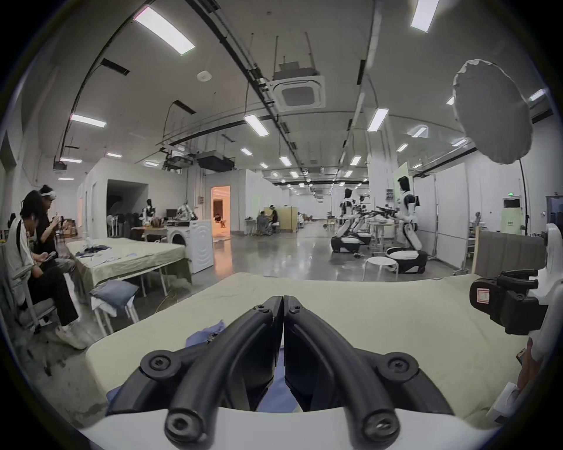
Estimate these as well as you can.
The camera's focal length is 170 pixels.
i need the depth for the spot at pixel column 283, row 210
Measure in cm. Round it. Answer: I'd say 827 centimetres.
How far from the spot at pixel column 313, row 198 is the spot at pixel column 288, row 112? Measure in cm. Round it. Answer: Straight line: 431 centimetres.
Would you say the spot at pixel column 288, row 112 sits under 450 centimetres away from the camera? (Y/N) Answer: N.
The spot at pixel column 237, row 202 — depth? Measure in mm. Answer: It's about 7459 millimetres away.
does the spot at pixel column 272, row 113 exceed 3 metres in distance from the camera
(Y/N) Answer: Y.
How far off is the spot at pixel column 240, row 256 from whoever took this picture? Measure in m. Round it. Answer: Roughly 3.73 metres from the viewpoint.
